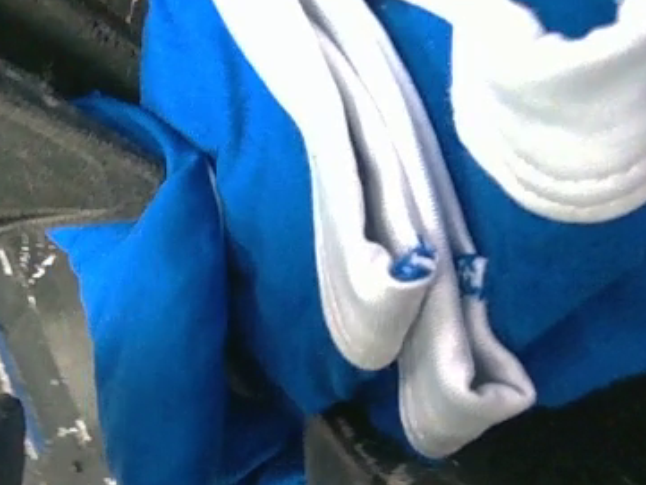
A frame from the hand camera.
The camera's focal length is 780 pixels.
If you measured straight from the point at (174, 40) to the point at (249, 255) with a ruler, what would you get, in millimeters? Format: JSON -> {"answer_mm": 37}
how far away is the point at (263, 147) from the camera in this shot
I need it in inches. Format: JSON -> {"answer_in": 5}
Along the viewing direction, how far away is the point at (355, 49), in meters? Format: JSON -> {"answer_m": 0.10}
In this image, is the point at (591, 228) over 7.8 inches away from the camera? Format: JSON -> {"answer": false}
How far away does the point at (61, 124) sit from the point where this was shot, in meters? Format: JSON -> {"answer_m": 0.13}
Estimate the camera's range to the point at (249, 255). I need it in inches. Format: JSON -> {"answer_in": 5}
